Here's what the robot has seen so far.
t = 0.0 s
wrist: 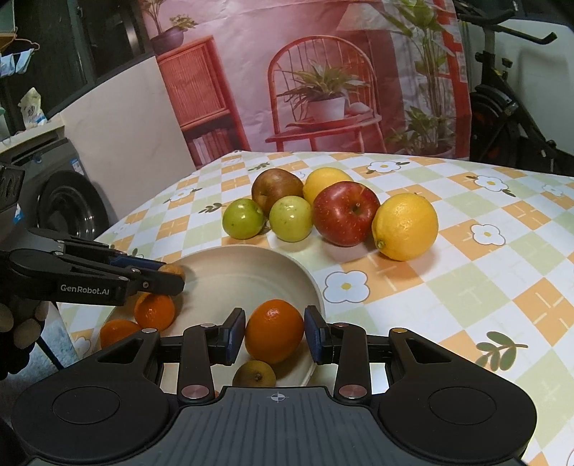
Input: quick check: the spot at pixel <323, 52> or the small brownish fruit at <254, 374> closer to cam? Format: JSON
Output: {"value": "small brownish fruit at <254, 374>"}
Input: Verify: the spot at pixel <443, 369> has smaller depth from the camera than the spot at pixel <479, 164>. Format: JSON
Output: {"value": true}
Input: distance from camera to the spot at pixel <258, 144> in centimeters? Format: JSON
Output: {"value_cm": 91.1}
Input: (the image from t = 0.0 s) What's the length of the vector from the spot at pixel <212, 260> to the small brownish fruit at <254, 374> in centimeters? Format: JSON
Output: {"value_cm": 15.3}
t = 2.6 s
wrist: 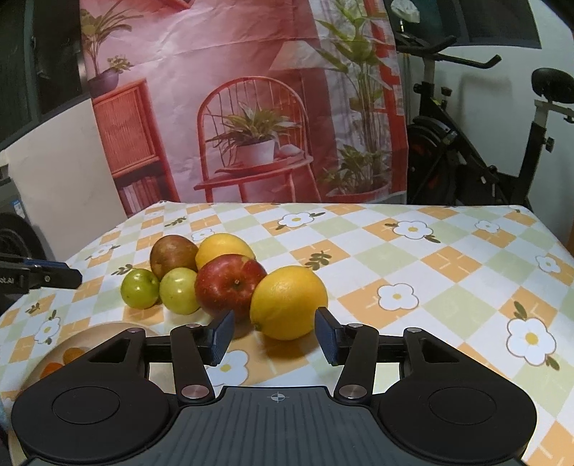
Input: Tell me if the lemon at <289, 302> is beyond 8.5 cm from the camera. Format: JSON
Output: {"value": true}
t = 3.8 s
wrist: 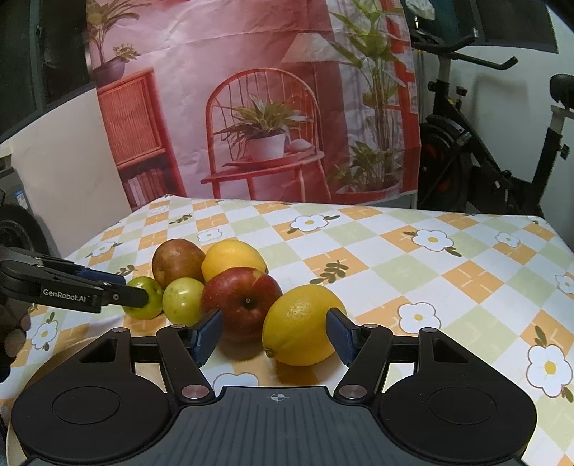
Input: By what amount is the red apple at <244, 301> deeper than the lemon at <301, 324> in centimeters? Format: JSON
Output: {"value_cm": 3.3}
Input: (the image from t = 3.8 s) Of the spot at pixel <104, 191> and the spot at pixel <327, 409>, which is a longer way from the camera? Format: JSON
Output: {"value": "spot at pixel <104, 191>"}
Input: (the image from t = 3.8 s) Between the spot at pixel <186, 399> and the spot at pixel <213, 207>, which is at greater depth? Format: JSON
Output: {"value": "spot at pixel <213, 207>"}
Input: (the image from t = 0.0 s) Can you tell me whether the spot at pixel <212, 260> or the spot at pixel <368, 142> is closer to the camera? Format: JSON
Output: {"value": "spot at pixel <212, 260>"}
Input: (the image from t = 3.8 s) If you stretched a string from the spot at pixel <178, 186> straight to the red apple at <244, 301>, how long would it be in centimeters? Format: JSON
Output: {"value_cm": 77.6}
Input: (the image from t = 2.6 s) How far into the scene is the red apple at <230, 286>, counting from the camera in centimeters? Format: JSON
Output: {"value_cm": 22.1}
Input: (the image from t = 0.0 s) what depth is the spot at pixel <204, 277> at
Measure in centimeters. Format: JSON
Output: {"value_cm": 25.8}
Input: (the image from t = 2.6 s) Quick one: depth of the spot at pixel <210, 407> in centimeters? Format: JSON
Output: {"value_cm": 5.1}
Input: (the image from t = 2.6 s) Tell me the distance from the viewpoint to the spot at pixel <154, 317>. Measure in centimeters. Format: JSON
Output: {"value_cm": 26.8}
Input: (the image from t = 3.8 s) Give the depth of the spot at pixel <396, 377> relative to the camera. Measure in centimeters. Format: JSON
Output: {"value_cm": 15.8}
